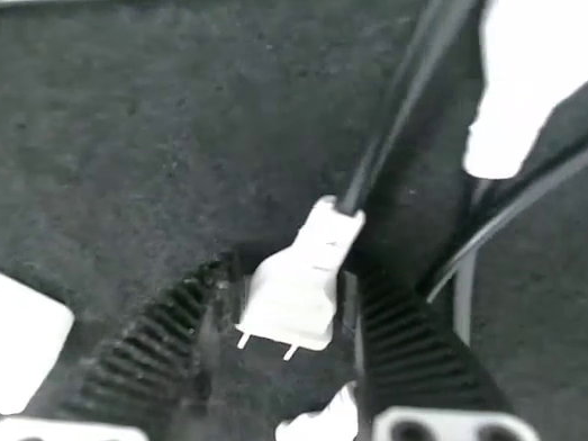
Q1. What's the z-distance of the surface at (555, 430) from the camera? I need it in mm.
A1. Roughly 147 mm.

Q2. Is the surface at (306, 372) farther from the camera than the surface at (521, 172)?
A2. Yes.

Q3. Tell me if the surface at (510, 294) is beyond 170 mm from the camera.
A3. No.

Q4. How far does the camera sit from the surface at (3, 101)? I need it in mm.
A4. Depth: 99 mm.

Q5. Work out whether the surface at (243, 407) or the surface at (567, 78) is the more distant one.
A5. My answer is the surface at (243, 407).

Q6. How far is the surface at (3, 101) located from the surface at (521, 172)? I need it in mm.
A6. My estimate is 102 mm.

